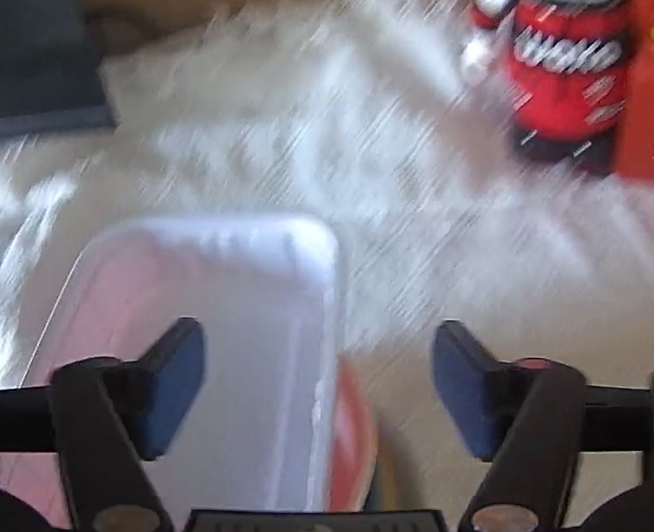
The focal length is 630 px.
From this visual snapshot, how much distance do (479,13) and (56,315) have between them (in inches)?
13.67

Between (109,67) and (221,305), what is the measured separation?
12.44 inches

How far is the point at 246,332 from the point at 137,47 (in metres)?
0.393

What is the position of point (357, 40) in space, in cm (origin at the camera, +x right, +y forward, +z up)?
(2.5, 49.7, 18.1)

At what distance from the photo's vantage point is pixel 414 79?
1.641ft

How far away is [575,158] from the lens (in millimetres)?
474

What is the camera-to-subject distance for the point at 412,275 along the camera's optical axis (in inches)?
17.40

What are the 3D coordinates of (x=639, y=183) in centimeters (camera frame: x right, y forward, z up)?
(24.4, 45.7, 5.8)

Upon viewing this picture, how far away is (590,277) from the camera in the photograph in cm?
41.4

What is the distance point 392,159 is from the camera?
489 millimetres

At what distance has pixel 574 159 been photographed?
0.475 meters

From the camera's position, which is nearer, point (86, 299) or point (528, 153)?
point (86, 299)

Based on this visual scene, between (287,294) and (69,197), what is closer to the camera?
(287,294)

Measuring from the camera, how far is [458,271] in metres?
0.437

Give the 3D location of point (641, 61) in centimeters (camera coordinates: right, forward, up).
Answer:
(21.6, 38.5, 13.3)

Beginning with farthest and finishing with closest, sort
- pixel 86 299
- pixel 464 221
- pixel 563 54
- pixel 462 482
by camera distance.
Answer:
pixel 464 221 > pixel 563 54 > pixel 462 482 > pixel 86 299

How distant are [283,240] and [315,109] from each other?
25.7 cm

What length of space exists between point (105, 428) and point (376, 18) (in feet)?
1.552

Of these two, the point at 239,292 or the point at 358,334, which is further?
the point at 358,334

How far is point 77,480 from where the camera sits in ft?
0.218

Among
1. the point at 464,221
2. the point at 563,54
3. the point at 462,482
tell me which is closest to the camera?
the point at 462,482

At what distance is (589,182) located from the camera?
46.7cm

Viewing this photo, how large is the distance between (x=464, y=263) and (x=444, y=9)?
208mm
